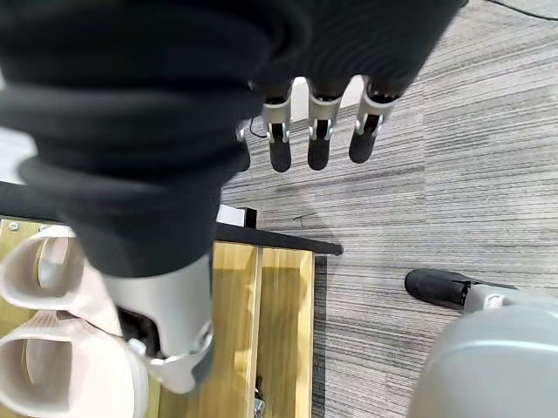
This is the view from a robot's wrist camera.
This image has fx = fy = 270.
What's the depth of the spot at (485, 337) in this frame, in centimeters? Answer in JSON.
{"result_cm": 8.5}

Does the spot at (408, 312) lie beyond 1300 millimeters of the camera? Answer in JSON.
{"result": false}

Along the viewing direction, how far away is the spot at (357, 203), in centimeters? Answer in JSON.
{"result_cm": 65.1}

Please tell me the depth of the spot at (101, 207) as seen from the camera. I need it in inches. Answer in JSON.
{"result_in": 1.7}

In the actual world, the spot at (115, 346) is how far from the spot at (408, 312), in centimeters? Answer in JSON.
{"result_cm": 52.1}

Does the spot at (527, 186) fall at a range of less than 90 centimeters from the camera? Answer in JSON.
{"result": true}

